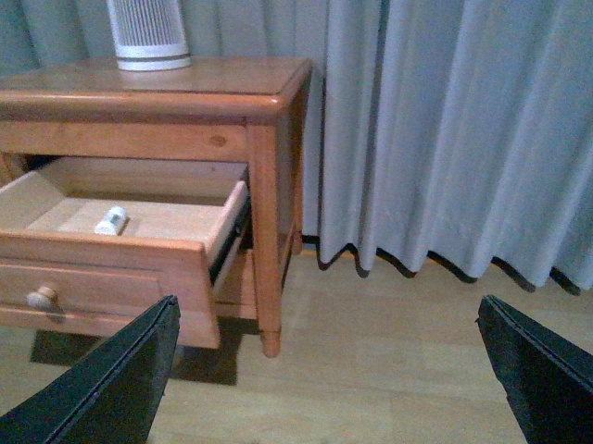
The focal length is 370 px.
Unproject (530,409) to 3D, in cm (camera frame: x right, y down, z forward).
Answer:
(5.2, 4.1, 8.2)

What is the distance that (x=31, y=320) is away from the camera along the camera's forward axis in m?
0.431

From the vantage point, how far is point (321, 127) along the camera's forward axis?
839 mm

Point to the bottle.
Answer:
(111, 220)

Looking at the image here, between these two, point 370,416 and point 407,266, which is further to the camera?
point 407,266

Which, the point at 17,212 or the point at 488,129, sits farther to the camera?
the point at 488,129

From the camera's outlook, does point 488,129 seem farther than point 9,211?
Yes

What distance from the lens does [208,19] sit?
2.458 feet

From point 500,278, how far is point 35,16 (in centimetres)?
122.0

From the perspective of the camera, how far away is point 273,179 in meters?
0.508

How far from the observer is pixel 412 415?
63.8 centimetres

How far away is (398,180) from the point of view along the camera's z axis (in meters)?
0.867

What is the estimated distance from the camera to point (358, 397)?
0.667 m

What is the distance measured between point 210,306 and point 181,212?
24.5 centimetres

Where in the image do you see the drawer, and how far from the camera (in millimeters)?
(111, 267), 377 millimeters

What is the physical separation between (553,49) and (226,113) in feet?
1.975

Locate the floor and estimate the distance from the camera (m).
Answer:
(390, 361), 0.736 m

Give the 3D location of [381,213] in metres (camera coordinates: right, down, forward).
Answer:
(0.211, -0.033, 0.921)

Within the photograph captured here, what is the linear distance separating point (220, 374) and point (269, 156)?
446mm

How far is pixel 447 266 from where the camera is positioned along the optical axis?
98.9cm
